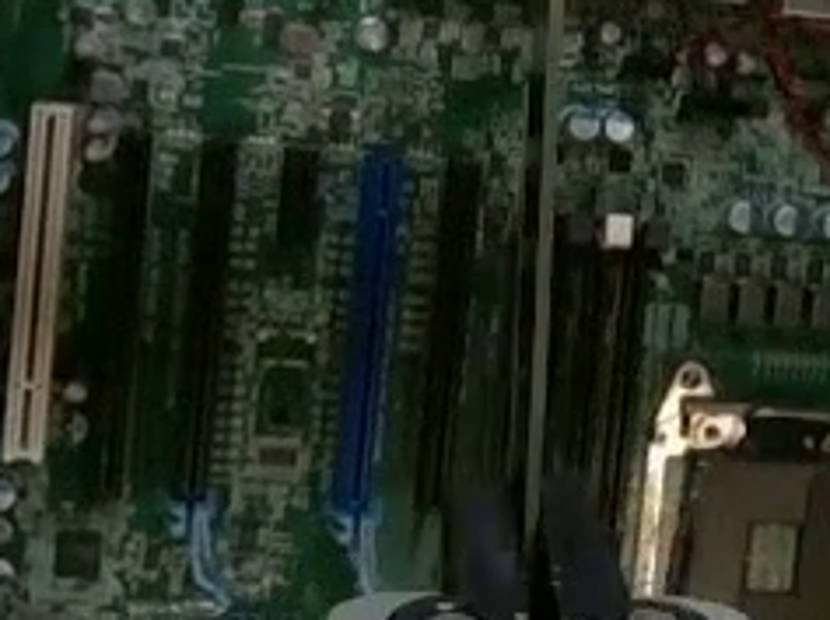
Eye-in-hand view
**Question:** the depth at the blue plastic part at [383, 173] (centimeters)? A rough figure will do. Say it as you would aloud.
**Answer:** Thirty-five centimetres.

